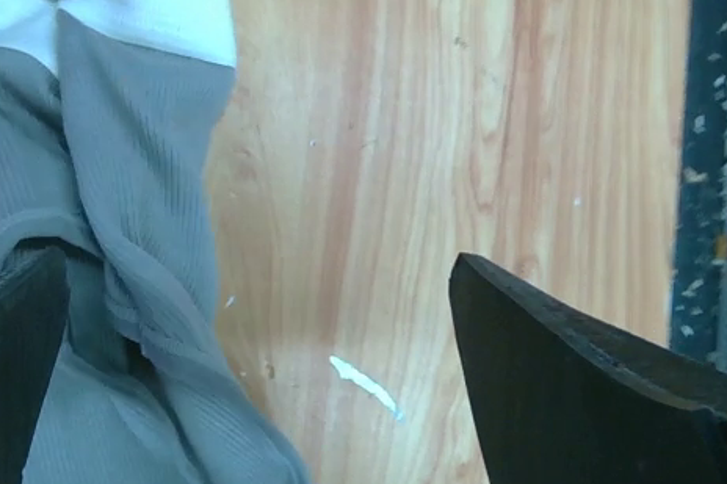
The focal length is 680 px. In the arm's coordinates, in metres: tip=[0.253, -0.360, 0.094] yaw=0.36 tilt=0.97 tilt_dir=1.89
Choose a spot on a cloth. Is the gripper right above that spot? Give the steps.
Cloth: at (88, 80)
Where the gripper would land: (244, 258)
Gap right in the image ≈ -0.049 m
Gap up in the image ≈ 0.054 m
Image right, in the arm's axes = (cos(yaw), sin(yaw)) = (cos(0.36), sin(0.36)) = (0.936, 0.352)
Image up, in the arm's axes = (-sin(yaw), cos(yaw)) = (-0.352, 0.936)
Move = gap right * image right + gap up * image up = -0.049 * (0.936, 0.352) + 0.054 * (-0.352, 0.936) = (-0.065, 0.033) m
Goal = tip + move = (0.253, -0.360) + (-0.065, 0.033) = (0.188, -0.327) m
Distance to move = sqrt((-0.065)^2 + 0.033^2) = 0.073 m
Lined up (within 0.02 m)? 0.073 >= 0.02, so no
